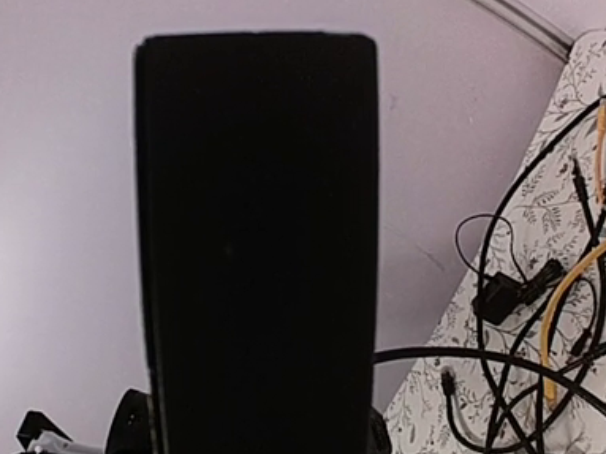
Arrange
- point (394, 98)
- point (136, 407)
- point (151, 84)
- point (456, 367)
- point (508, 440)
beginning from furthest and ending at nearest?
point (394, 98) > point (456, 367) > point (508, 440) > point (136, 407) > point (151, 84)

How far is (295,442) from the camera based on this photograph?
66 millimetres

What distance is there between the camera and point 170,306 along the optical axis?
0.204 feet

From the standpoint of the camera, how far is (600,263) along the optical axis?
42.9 cm

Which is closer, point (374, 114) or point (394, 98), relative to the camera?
point (374, 114)

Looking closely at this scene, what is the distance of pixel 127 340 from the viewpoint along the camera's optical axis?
0.721 metres

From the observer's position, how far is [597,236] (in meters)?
0.438

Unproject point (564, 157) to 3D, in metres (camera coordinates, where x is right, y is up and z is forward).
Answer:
(0.301, 0.083, 0.572)

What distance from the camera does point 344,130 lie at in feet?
0.204

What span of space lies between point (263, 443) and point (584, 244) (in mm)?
501

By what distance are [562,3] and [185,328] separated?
69.6 cm

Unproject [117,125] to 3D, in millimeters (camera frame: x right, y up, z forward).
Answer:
(-235, 132, 656)

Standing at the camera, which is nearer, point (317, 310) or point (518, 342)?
point (317, 310)

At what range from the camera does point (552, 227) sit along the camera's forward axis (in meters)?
0.542

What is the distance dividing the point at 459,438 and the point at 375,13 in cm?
51.8

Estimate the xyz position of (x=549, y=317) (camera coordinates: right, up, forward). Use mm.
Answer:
(211, -74, 424)

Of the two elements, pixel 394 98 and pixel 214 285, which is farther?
pixel 394 98

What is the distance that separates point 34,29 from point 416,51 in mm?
502

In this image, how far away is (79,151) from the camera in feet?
2.157

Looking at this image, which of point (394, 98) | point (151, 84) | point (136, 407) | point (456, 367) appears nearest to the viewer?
point (151, 84)

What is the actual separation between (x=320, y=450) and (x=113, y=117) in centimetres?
65.8

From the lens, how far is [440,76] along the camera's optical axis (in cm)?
68.6

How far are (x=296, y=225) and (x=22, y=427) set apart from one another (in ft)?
1.665
